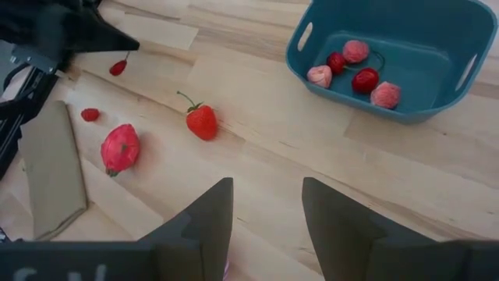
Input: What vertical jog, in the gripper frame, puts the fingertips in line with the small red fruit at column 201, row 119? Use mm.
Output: down: 29 mm
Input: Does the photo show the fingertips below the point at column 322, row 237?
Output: no
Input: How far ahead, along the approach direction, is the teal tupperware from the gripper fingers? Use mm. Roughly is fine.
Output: approximately 168 mm
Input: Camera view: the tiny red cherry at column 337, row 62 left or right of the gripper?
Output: right
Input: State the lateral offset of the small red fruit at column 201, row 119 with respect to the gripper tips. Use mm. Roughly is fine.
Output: left: 68 mm
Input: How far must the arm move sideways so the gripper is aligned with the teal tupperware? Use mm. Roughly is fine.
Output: right: 168 mm
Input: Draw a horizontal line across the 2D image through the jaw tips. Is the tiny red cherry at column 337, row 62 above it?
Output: yes
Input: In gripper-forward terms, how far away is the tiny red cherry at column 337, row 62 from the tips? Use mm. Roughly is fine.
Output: approximately 191 mm
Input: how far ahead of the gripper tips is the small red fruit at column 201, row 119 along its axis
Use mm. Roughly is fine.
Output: approximately 208 mm
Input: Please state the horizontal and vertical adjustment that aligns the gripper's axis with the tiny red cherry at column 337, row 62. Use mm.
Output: right: 86 mm, up: 41 mm
